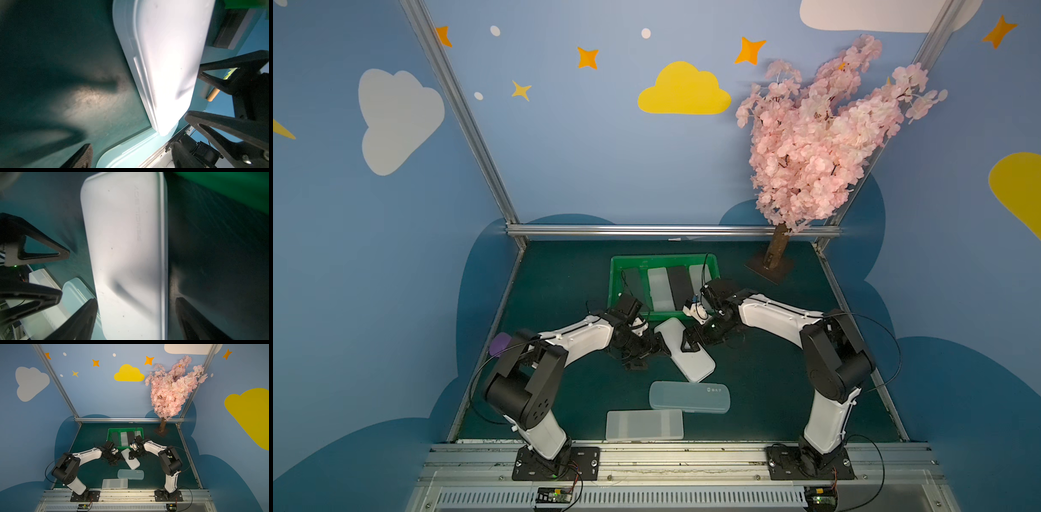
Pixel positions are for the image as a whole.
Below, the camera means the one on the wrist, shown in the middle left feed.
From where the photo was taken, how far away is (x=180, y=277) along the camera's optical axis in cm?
10.2

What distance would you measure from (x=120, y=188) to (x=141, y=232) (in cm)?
3.7

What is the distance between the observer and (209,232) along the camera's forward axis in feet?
0.272

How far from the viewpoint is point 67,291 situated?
0.187m

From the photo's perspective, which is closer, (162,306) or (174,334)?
(162,306)

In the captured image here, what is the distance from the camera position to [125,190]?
0.074 metres

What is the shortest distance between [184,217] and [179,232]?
0.012 m

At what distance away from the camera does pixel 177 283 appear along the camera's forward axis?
0.105 m

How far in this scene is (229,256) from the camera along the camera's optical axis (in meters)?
0.080

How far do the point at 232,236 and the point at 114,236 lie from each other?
10.0 centimetres

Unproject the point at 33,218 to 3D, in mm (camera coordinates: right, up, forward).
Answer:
(-229, 72, 214)

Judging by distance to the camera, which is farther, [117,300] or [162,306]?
[117,300]

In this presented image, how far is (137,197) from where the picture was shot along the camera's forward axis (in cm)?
7.1

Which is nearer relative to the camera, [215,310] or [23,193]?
[215,310]

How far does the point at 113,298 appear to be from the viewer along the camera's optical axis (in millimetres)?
111

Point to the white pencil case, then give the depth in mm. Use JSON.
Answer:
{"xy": [127, 245], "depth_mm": 85}

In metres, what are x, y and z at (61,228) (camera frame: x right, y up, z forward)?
(-0.136, 0.041, 0.176)

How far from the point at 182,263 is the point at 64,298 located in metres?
0.236
